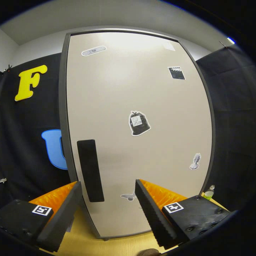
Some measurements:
Which is further off, pixel (197, 165) or the dark handle at (90, 170)?
pixel (197, 165)
Which is further off, pixel (96, 103) or pixel (19, 98)?
pixel (19, 98)
Which is further off, pixel (29, 82) or pixel (105, 204)?
pixel (29, 82)
Estimate, in the real 3D scene, the distance from the dark handle at (90, 170) to pixel (96, 103). Answer in millimeters.
149mm
Guess how far pixel (173, 108) is from the lens. Answer in millimeters.
237mm
Tell me how far into the scene pixel (107, 199) sits, measured from the camera. Answer in millimeters.
206mm
